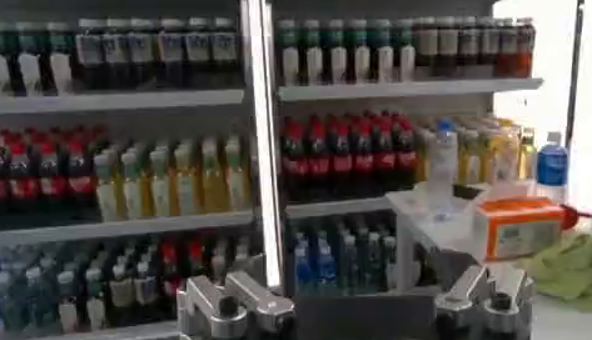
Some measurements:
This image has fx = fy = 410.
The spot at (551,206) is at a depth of 27.4 inches.
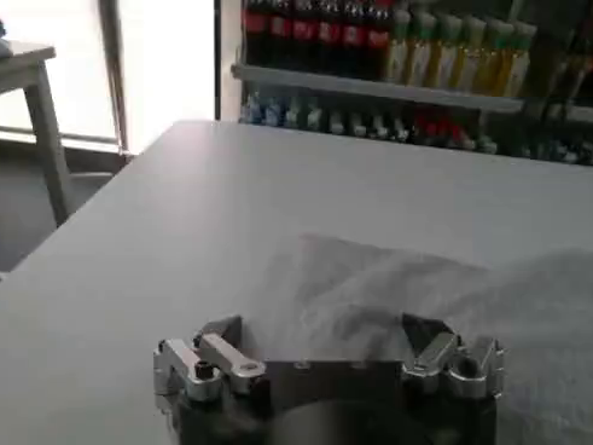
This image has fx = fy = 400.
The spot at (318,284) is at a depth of 10.2 inches.
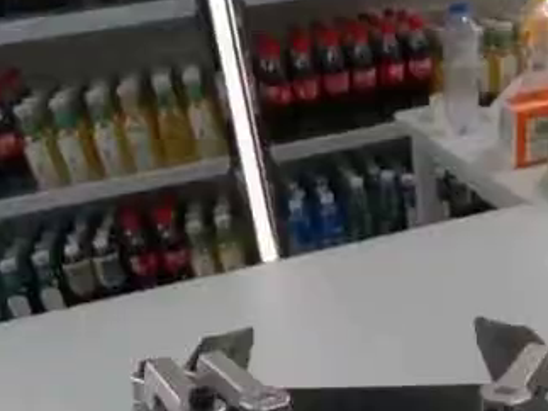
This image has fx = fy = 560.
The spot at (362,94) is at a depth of 52.9 inches.
